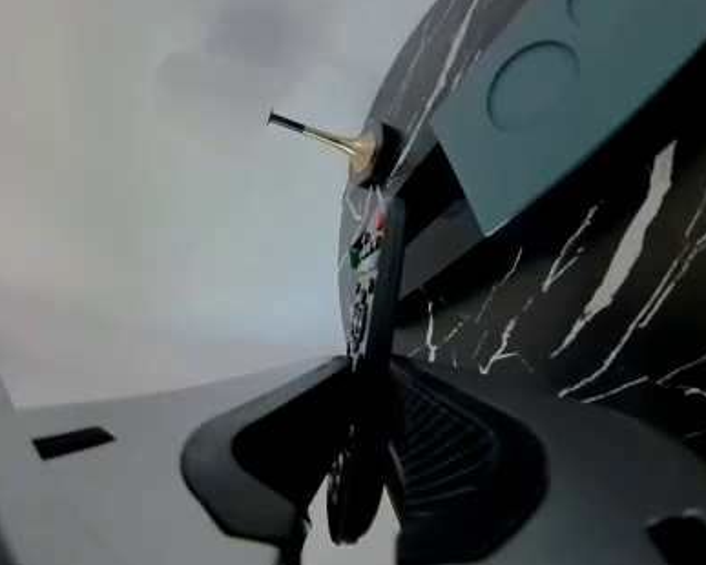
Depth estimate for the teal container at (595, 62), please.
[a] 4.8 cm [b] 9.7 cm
[b]
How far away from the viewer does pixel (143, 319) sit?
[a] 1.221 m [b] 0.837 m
[b]
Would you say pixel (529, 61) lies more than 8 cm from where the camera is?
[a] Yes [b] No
[a]
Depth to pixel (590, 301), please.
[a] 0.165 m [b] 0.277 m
[a]
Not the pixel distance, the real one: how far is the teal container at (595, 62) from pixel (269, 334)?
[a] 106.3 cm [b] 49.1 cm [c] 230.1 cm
[a]
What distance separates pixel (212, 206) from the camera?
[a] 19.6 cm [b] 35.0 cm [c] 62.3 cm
[c]
